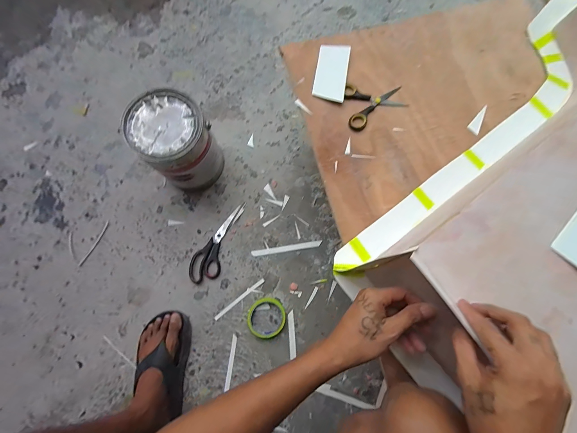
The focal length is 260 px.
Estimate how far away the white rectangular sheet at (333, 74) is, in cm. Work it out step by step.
Edges: (334, 45), (327, 100)
True size across the view ≈ 11.0 cm
Size in pixels = √((334 − 327)² + (100 − 45)²) = 55 px
Distance from the camera = focal length × true size ÷ size in pixels = 260 × 11.0 ÷ 55 = 52.0 cm
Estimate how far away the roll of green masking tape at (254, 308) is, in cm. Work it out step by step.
Edges: (267, 296), (267, 339)
True size across the view ≈ 10.5 cm
Size in pixels = 339 − 296 = 43 px
Distance from the camera = focal length × true size ÷ size in pixels = 260 × 10.5 ÷ 43 = 63.5 cm
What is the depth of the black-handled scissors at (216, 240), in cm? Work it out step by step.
Edges: (240, 204), (212, 279)
True size across the view ≈ 21.1 cm
Size in pixels = √((240 − 212)² + (279 − 204)²) = 80 px
Distance from the camera = focal length × true size ÷ size in pixels = 260 × 21.1 ÷ 80 = 68.6 cm
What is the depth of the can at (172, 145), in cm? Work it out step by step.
Edges: (135, 98), (215, 182)
True size across the view ≈ 27.8 cm
Size in pixels = √((215 − 135)² + (182 − 98)²) = 116 px
Distance from the camera = focal length × true size ÷ size in pixels = 260 × 27.8 ÷ 116 = 62.3 cm
